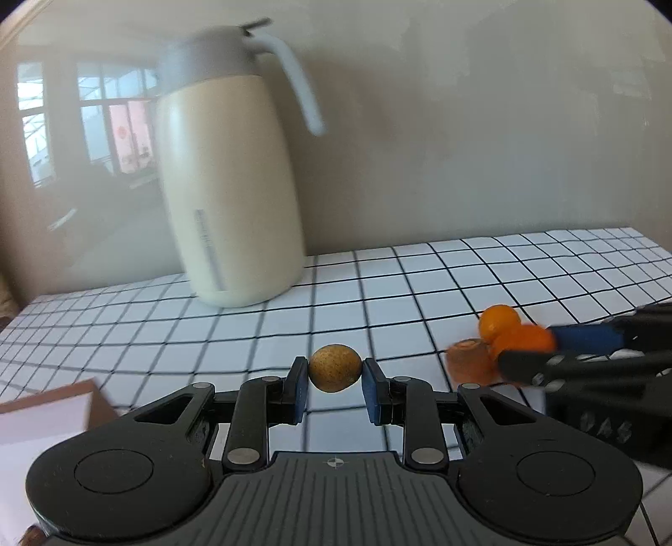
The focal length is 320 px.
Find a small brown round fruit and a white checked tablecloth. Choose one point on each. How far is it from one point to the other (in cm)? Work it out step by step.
Small brown round fruit: pixel (335, 368), depth ~ 14.1 cm
White checked tablecloth: pixel (420, 286), depth ~ 30.4 cm
Difference across the image ~ 9.2 cm
Depth difference = 30.4 - 14.1 = 16.3 cm
Distance = sqrt(difference across the image**2 + depth difference**2) = sqrt(9.2**2 + 16.3**2) = 18.7 cm
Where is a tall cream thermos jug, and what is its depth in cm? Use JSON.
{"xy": [229, 189], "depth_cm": 24.8}
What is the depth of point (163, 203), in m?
0.361
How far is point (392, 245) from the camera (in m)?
0.406
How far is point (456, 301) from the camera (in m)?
0.274
